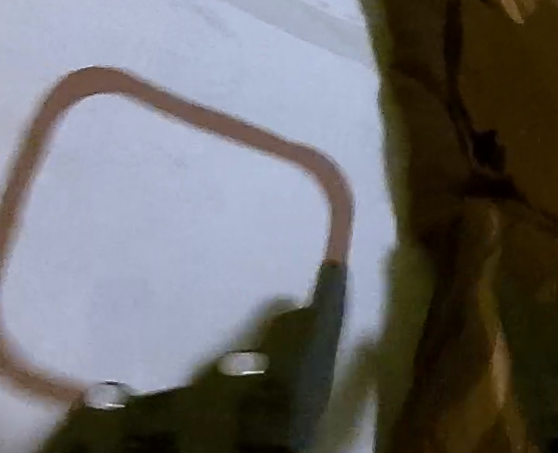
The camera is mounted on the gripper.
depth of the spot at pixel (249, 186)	14.8 centimetres
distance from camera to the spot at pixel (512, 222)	14.7 centimetres
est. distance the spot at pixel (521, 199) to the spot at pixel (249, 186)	9.7 centimetres
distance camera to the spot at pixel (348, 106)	16.7 centimetres
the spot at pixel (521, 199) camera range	15.6 centimetres
